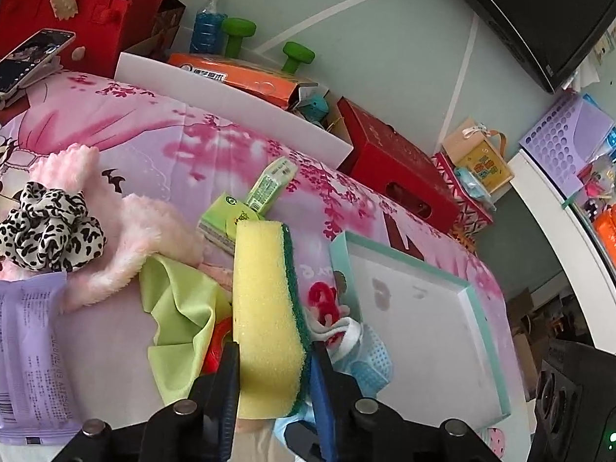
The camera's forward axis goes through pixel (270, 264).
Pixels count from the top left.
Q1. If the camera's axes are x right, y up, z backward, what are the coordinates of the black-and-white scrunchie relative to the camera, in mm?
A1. -127, 23, -138

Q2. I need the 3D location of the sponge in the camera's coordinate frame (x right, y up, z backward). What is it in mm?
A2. 0, -24, -125

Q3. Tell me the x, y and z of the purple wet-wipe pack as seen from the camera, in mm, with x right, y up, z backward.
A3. -126, -72, -113

